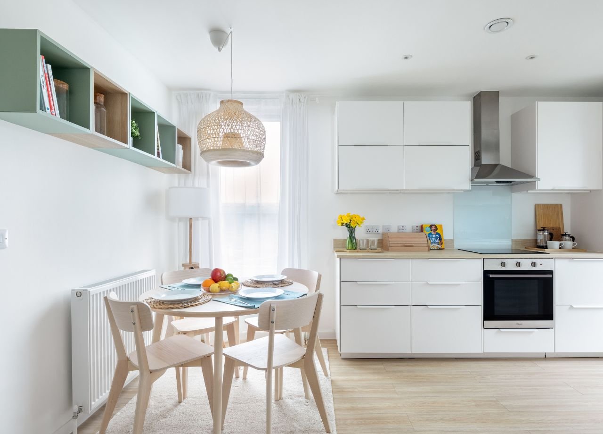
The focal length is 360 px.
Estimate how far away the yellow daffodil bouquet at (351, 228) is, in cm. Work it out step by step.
Edges: (349, 212), (349, 250)
Actual size ≈ 36.7 cm
Size in the image = 250 - 212 = 38 px
Depth = focal length × actual size / size in the image = 360 × 36.7 / 38 = 347.7 cm
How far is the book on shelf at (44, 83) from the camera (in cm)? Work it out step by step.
Edges: (43, 56), (46, 111)
Actual size ≈ 24.5 cm
Size in the image = √((46 - 43)² + (111 - 56)²) = 55 px
Depth = focal length × actual size / size in the image = 360 × 24.5 / 55 = 160.4 cm
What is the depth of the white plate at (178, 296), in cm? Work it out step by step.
Edges: (153, 297), (202, 294)
Actual size ≈ 28.2 cm
Size in the image = √((202 - 153)² + (297 - 294)²) = 49 px
Depth = focal length × actual size / size in the image = 360 × 28.2 / 49 = 207.2 cm
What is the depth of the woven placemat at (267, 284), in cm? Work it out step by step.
Edges: (241, 283), (292, 282)
Actual size ≈ 36.3 cm
Size in the image = √((292 - 241)² + (283 - 282)²) = 51 px
Depth = focal length × actual size / size in the image = 360 × 36.3 / 51 = 256.2 cm
